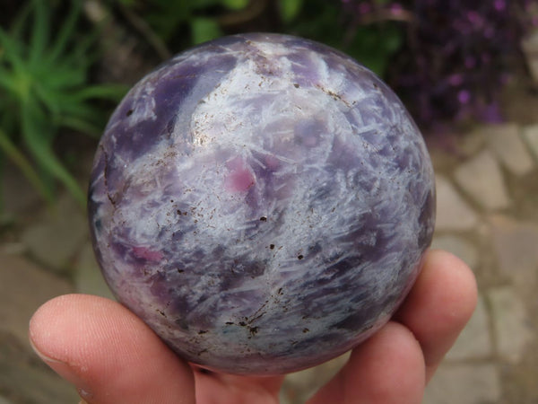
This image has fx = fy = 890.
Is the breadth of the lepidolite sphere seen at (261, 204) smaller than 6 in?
Yes.
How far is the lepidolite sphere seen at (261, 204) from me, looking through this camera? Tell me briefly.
About 6.4 in.
